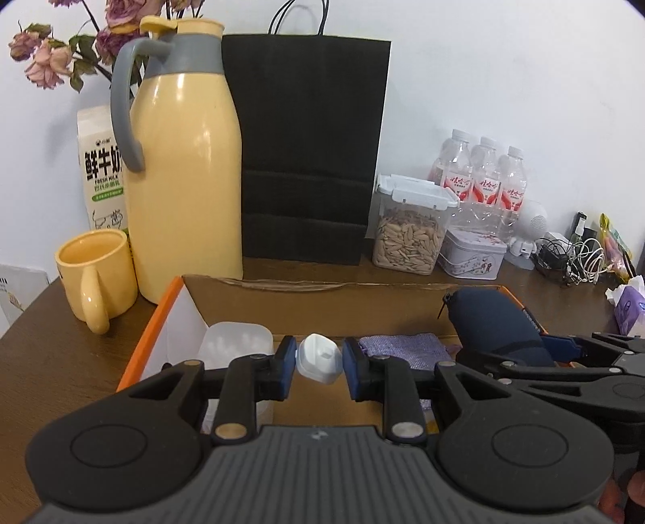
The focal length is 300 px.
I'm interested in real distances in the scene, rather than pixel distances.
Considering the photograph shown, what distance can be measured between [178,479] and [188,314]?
218mm

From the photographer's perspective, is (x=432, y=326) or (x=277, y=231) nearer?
(x=432, y=326)

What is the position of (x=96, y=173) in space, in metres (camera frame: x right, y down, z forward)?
(-0.303, -0.130, 0.310)

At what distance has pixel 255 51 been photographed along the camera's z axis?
32.1cm

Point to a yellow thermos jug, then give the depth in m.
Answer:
(185, 181), 0.258 m

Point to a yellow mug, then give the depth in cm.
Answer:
(97,274), 24.2 cm

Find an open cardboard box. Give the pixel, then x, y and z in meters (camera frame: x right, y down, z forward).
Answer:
(281, 300), at (-0.035, 0.028, 0.269)

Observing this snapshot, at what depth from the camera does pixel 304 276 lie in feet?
1.375

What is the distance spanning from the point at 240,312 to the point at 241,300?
1.4 centimetres

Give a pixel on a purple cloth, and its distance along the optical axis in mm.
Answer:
(403, 346), 284 mm

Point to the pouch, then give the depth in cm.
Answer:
(492, 322), 17.7 cm

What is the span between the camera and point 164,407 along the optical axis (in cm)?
6.4

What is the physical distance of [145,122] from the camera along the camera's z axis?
0.221 metres

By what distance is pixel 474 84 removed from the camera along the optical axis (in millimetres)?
417

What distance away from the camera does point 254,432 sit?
2.42 inches

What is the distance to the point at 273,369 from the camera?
0.343 feet

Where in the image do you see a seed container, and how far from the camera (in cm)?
(407, 237), 42.0 cm

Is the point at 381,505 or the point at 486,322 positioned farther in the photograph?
the point at 486,322

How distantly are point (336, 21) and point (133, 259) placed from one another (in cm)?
47.2

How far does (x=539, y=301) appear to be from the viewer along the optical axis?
0.411 metres

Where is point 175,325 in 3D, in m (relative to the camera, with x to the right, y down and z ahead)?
(-0.114, 0.044, 0.214)

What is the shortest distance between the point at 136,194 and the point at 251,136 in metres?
0.185
